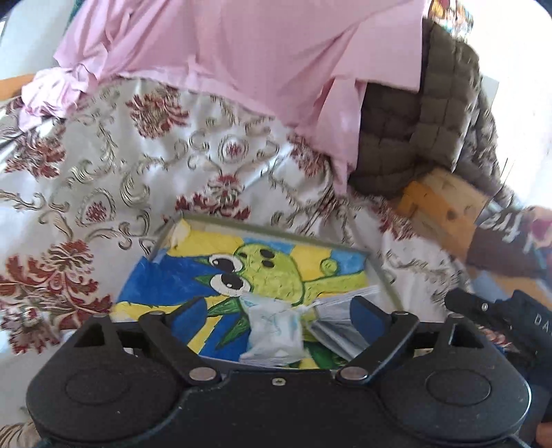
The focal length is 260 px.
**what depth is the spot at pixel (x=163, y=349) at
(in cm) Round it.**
Roughly 7 cm from the viewpoint.

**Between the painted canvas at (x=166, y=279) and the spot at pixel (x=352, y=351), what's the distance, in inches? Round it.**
Just about 10 in.

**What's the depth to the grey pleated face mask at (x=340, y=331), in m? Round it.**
The depth is 0.29 m.

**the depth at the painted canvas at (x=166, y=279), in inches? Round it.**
12 in.

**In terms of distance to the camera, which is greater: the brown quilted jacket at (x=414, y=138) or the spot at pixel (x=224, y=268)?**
That's the brown quilted jacket at (x=414, y=138).

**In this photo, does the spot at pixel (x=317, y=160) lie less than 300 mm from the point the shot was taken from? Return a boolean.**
False

